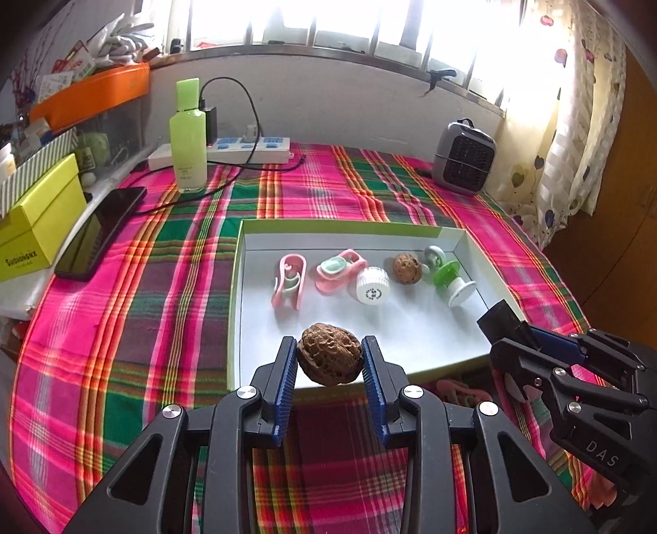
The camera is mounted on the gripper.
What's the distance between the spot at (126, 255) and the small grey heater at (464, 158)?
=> Approximately 523 mm.
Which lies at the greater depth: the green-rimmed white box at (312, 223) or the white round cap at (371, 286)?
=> The green-rimmed white box.
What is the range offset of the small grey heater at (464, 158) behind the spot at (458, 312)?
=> Approximately 155 mm.
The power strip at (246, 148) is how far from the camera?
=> Approximately 355 mm.
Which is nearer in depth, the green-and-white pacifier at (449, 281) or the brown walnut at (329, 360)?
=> The brown walnut.
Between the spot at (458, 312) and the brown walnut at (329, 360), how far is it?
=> Approximately 169 mm.
